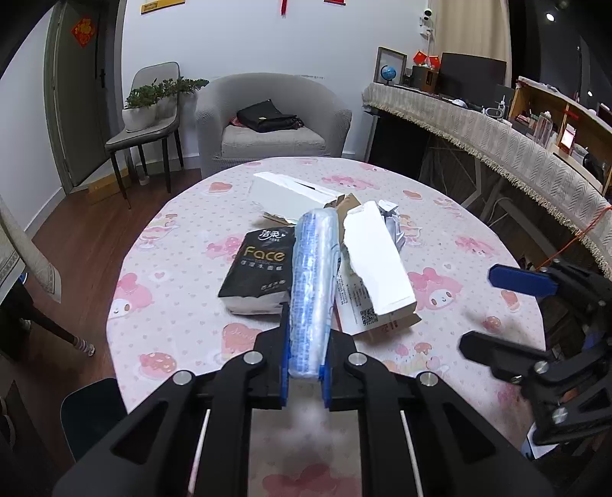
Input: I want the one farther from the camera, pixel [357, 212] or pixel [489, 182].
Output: pixel [489, 182]
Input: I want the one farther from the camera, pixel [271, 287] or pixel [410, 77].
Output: pixel [410, 77]
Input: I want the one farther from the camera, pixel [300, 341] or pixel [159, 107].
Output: pixel [159, 107]
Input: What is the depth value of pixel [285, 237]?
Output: ~18.3 centimeters
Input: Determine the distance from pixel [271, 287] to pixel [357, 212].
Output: ~7.4 centimeters
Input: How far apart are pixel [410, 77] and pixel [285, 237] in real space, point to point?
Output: ~179.3 centimeters
